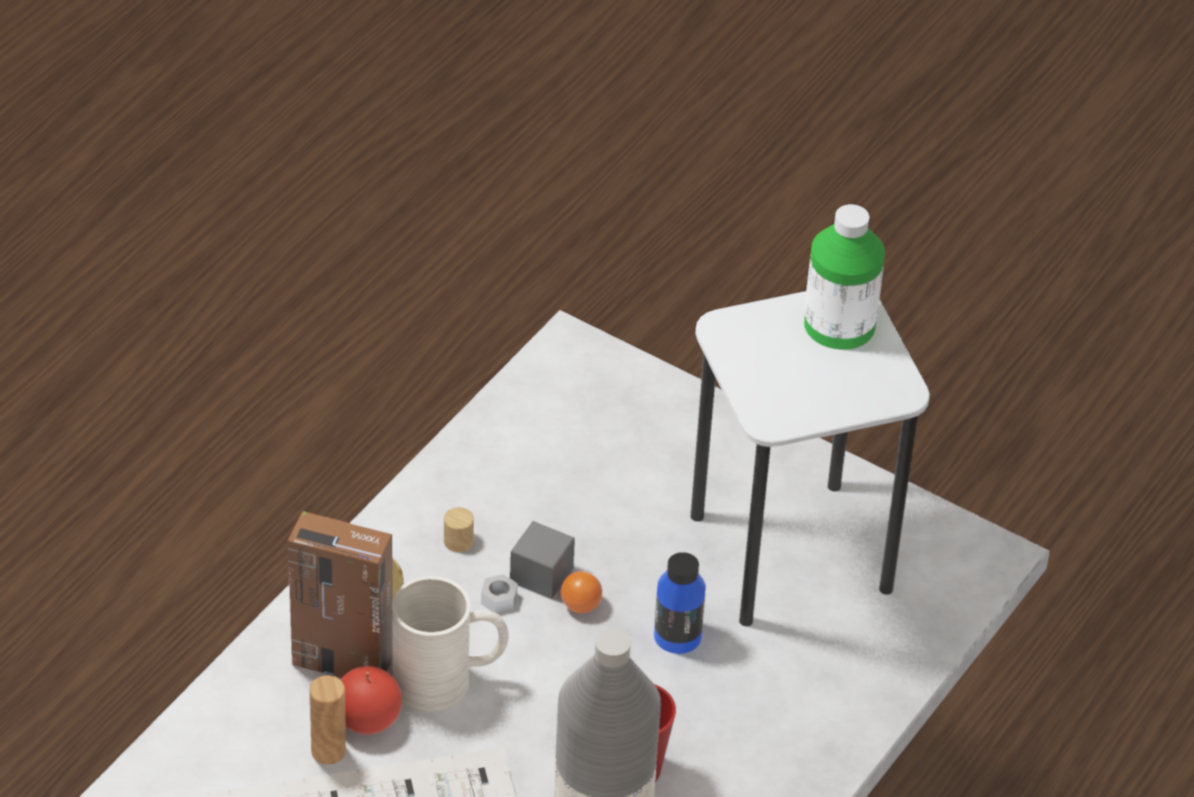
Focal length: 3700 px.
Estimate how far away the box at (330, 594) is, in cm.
344.9
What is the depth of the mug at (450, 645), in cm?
352.4
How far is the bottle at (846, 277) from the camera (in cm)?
334.5
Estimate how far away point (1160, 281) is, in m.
4.808
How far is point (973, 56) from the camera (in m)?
5.111
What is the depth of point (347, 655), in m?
3.440
